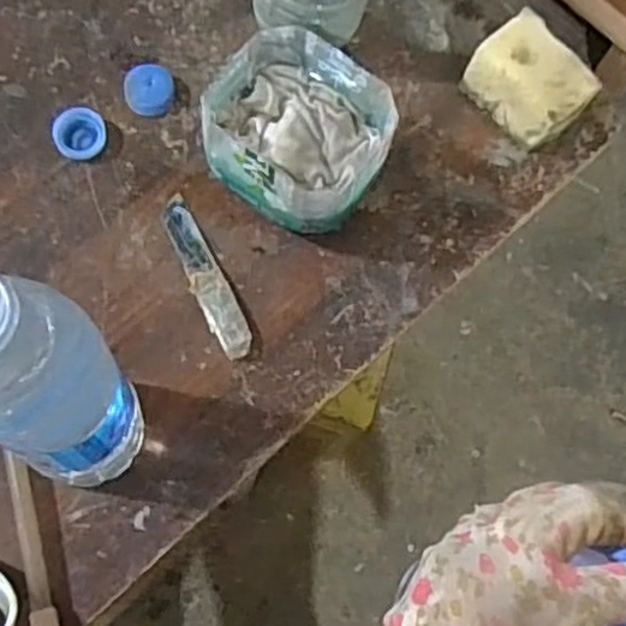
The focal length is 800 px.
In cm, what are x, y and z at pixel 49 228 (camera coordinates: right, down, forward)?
(-15.8, -5.0, 47.1)

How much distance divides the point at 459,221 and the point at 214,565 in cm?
83.3

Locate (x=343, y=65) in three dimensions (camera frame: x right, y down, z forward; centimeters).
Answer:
(1.6, -13.7, 45.7)

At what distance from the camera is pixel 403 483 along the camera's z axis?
48.73 inches

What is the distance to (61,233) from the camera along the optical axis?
1.544 ft

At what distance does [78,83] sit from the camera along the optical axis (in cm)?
50.5

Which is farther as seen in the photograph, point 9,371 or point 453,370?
point 453,370

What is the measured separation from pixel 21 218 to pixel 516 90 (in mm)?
308

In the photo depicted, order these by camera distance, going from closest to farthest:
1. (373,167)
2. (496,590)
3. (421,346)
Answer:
(496,590)
(373,167)
(421,346)

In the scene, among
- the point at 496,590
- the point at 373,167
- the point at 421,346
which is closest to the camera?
the point at 496,590

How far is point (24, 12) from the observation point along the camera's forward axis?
51.7cm

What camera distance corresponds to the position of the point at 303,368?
462mm

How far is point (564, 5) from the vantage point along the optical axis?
152.2cm

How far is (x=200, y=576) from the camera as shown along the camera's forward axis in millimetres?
1163

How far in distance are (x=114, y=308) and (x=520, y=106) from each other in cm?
27.4

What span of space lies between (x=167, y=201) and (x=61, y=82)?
105 millimetres

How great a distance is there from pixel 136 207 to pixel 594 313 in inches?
41.17

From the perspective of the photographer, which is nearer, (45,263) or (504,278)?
(45,263)

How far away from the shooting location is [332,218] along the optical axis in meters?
0.451

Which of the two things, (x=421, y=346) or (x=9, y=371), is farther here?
(x=421, y=346)

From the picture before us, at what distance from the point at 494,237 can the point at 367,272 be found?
0.084m

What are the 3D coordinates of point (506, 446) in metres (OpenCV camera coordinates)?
(0.308, 0.216, 1.288)

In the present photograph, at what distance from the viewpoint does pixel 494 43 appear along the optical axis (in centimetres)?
49.9
